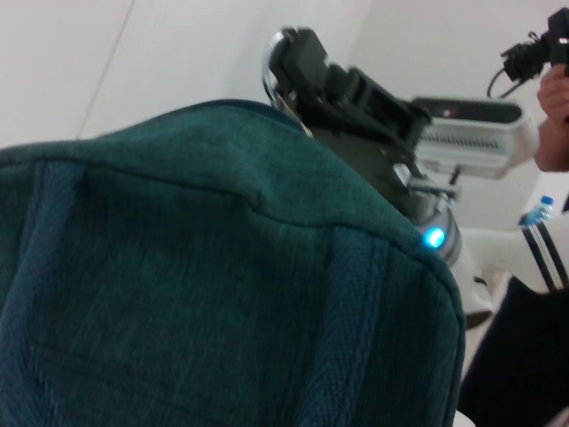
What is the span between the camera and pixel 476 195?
5.195 feet

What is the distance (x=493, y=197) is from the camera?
1581mm

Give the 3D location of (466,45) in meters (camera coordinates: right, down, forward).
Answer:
(0.528, -0.481, 1.541)

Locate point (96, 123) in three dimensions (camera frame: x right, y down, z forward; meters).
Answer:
(-0.218, -0.111, 0.652)

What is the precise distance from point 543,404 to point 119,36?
0.882 metres

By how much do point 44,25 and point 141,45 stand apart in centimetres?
16.1

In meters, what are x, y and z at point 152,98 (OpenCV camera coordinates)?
(-0.171, -0.160, 0.737)

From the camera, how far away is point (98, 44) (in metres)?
0.593

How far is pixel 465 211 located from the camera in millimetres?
1587

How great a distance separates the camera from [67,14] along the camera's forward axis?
532mm

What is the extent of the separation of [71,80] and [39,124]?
58 mm

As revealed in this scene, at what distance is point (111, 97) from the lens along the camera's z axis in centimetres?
65.4

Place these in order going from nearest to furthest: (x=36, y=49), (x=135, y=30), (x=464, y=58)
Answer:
(x=36, y=49) < (x=135, y=30) < (x=464, y=58)

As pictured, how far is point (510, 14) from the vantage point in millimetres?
1526

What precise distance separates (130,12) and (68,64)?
10.2cm

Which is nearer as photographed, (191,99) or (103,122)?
(103,122)

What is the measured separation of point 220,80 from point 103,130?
27.7 cm

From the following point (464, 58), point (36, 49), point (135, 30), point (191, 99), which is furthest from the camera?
point (464, 58)

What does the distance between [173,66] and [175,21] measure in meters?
0.065

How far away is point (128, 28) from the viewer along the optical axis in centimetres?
62.6

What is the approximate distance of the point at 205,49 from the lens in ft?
2.646

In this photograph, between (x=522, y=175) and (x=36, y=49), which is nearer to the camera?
(x=36, y=49)
